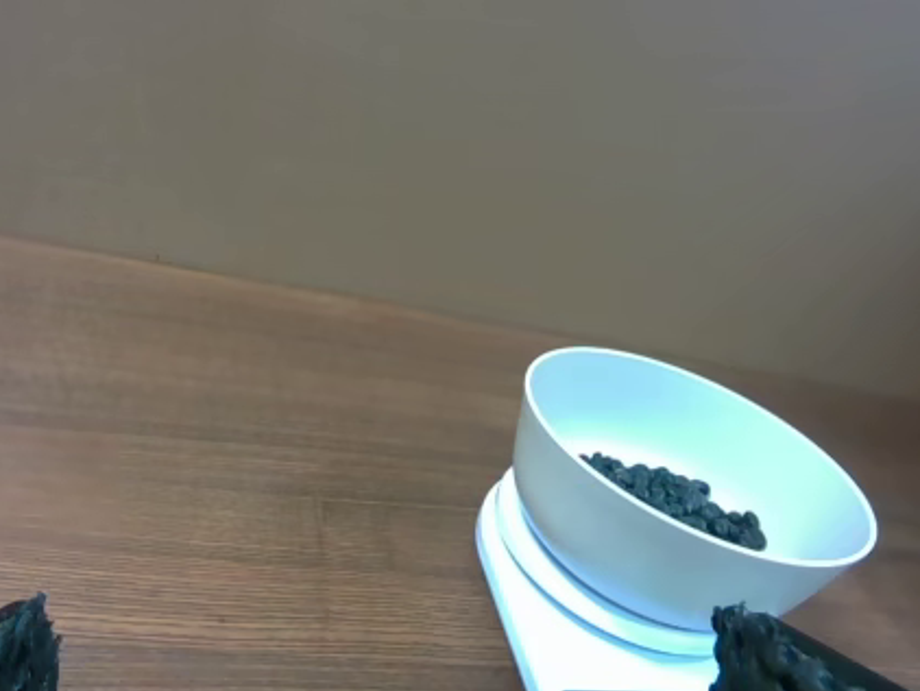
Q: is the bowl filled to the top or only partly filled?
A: it's only partly filled, with most of the inside still empty.
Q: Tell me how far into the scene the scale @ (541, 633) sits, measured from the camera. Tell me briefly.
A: From where the picture was taken, the scale @ (541, 633) is about 31.1 cm away.
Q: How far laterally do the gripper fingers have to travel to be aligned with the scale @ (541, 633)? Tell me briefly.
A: Compared with the fingertips, the scale @ (541, 633) sits off to the side by 6.2 cm right.
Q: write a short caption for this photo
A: a white bowl of small dark pieces sits on a white base on a wooden table.
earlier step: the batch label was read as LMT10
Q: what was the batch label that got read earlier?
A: it was LMT10
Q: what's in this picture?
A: a wooden surface against a plain wall, with a pale bowl holding some small black bits on top of a white device, and dark rough gripper tips at the bottom edge.
